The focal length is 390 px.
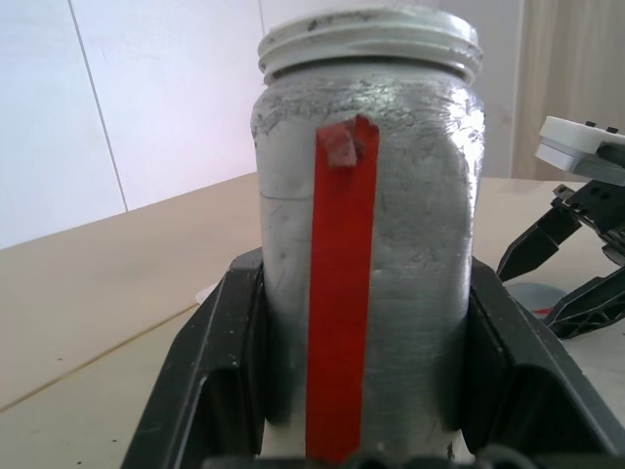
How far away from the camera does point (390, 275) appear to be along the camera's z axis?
2.39 inches

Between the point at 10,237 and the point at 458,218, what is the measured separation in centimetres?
72.6

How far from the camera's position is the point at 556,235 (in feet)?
0.912

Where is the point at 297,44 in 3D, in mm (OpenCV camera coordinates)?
(-3, -30, 62)

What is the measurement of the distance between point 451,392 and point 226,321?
1.65 inches

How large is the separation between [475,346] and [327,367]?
2.6 centimetres

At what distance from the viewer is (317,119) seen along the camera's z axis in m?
0.060

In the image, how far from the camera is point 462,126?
0.062 m

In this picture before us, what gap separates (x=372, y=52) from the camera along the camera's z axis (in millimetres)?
59

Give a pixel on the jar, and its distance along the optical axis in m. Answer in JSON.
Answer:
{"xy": [366, 264], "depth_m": 0.059}

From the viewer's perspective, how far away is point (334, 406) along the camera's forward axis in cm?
6.2

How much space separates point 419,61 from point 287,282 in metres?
0.042

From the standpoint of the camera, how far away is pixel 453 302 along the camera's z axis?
6.5 cm

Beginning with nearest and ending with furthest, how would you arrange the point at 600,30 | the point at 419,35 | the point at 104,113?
the point at 419,35
the point at 104,113
the point at 600,30

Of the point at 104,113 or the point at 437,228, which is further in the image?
the point at 104,113

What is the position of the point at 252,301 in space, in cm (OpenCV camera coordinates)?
(-1.1, 1.2, 6.8)

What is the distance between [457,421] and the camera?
0.234ft

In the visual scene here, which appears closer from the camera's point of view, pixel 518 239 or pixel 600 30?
pixel 518 239
